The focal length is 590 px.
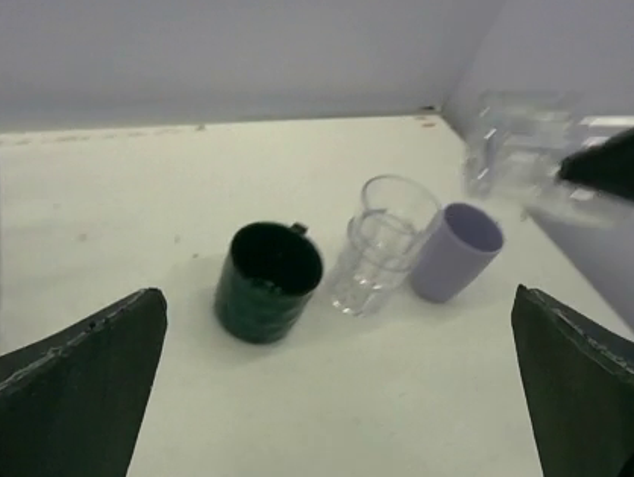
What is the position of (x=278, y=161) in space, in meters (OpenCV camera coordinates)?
(-0.049, -0.100, 0.775)

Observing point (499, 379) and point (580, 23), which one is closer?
point (499, 379)

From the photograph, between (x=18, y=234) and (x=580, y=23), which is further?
(x=580, y=23)

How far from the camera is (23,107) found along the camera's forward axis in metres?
0.685

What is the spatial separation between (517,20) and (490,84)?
0.366 ft

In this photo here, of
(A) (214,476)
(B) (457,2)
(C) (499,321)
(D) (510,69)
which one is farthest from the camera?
(D) (510,69)

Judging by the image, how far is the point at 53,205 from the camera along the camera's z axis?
607mm

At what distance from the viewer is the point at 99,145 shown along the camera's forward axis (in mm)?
687

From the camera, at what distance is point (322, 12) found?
2.560 feet

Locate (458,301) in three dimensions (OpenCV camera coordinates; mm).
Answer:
(172, 76, 706)

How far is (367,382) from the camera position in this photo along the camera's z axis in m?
0.584

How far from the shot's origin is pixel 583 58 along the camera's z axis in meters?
0.837

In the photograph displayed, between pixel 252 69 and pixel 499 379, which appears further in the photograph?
pixel 252 69

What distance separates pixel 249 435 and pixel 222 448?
26 mm

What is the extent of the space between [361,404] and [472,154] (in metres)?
0.312

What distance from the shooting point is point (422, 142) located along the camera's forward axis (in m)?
0.934

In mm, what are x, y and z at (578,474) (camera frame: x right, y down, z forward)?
(46, 42, 101)

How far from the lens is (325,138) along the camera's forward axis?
0.848 meters

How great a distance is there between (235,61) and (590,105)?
0.513 m

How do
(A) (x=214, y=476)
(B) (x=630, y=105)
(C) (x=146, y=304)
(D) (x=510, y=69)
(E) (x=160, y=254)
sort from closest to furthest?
(C) (x=146, y=304)
(A) (x=214, y=476)
(E) (x=160, y=254)
(B) (x=630, y=105)
(D) (x=510, y=69)

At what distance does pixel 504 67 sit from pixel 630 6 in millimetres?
224

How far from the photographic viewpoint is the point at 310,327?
60.7 centimetres

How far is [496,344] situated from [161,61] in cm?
52.2
